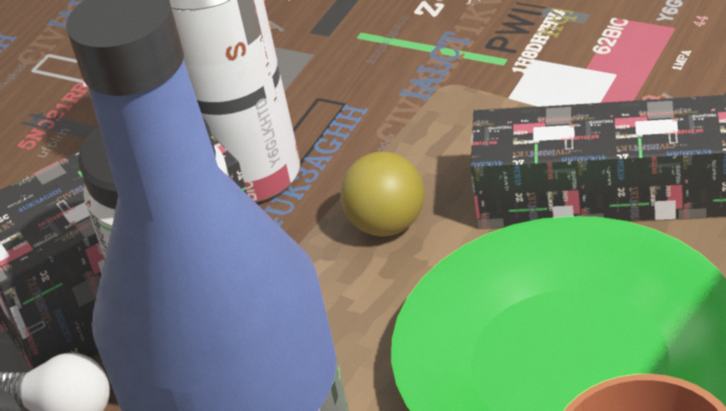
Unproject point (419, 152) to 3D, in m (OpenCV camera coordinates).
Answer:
(0.030, -0.029, 0.846)

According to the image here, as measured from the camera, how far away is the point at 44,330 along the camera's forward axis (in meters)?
0.740

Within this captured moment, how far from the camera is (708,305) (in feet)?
2.336

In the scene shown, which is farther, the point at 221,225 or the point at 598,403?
the point at 598,403

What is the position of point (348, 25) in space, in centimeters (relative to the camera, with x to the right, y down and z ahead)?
(-0.9, -10.9, 94.6)

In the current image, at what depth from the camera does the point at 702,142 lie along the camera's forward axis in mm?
753

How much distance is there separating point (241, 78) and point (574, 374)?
8.73 inches

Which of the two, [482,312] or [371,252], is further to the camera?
[371,252]

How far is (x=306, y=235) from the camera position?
2.655 feet

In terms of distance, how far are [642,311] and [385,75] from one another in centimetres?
24.4

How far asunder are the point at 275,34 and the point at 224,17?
0.198 metres

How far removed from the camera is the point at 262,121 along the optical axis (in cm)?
79.9

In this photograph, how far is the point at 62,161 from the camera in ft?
2.533

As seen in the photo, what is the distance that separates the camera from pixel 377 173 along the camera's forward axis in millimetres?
774

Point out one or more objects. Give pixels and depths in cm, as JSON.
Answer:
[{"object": "ball", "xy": [382, 193], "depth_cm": 77.1}]

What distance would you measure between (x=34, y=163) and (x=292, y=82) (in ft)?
0.509

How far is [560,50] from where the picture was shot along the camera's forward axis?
896 mm

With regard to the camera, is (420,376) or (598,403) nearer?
(598,403)
